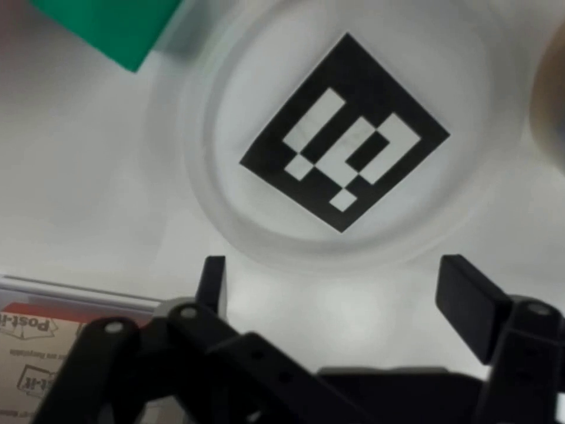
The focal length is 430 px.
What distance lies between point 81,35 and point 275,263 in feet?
0.380

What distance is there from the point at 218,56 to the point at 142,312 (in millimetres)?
113

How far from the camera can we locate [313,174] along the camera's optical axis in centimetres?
16.4

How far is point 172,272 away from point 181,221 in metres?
0.027

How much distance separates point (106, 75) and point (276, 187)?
7.1cm

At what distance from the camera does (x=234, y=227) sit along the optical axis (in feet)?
0.566

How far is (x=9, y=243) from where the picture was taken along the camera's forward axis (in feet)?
0.536

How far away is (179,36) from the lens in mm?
132

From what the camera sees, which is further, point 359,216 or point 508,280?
point 508,280

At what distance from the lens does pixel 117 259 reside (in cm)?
17.5

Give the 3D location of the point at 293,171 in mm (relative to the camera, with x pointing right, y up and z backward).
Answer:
(4, 15, -162)

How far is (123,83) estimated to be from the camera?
0.137 metres

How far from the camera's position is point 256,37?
0.443ft

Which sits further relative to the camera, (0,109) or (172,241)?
(172,241)

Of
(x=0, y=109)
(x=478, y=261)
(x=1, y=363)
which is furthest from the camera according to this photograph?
(x=478, y=261)

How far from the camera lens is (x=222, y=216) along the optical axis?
0.169 metres

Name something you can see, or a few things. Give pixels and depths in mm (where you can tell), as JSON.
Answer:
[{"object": "post-it pack", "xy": [22, 353], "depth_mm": 161}, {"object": "white table", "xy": [40, 194], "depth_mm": 154}, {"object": "black-and-white fiducial marker", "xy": [345, 132], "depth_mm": 156}, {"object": "round clear lid", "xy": [257, 100]}]

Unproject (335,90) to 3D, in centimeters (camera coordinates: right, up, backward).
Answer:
(1.8, 4.1, -14.7)
